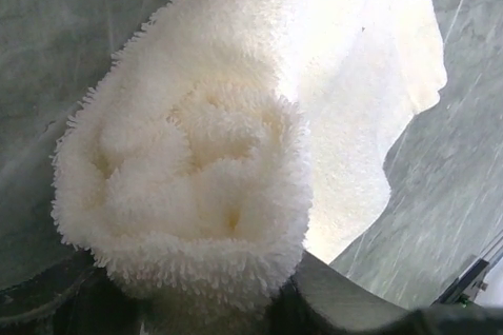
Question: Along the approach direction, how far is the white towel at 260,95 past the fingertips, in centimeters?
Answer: 0.7

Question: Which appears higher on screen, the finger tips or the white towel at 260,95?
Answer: the white towel at 260,95

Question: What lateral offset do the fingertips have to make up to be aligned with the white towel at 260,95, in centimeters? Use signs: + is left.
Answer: -1.7

